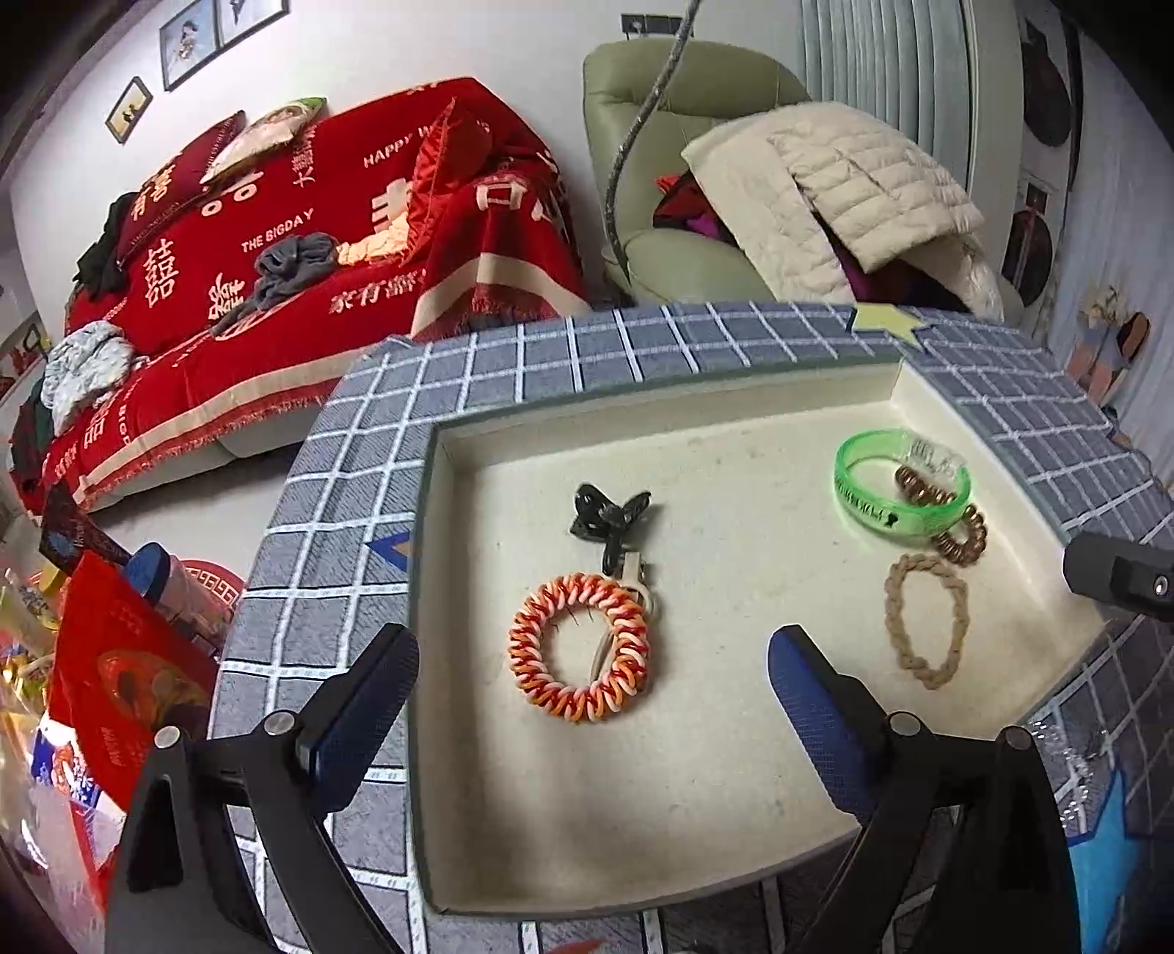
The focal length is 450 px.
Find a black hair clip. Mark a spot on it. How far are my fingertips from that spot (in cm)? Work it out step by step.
Where the fingertips would meet: at (591, 620), depth ≈ 13.1 cm
Black hair clip: at (601, 521), depth ≈ 18.5 cm
Ahead = object depth - fingertip depth = 18.5 - 13.1 = 5.4 cm
Right of the fingertips ≈ 0.4 cm
Down from the fingertips ≈ -2.7 cm
Total distance = sqrt(ahead^2 + right^2 + down^2) = sqrt(5.4^2 + 0.4^2 + (-2.7)^2) = 6.1 cm
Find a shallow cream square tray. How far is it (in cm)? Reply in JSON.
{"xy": [690, 793], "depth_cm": 12.4}
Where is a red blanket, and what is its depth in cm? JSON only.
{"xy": [499, 260], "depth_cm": 70.7}
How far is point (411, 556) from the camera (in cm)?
16.1
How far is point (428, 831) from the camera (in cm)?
9.8
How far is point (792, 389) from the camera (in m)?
0.237
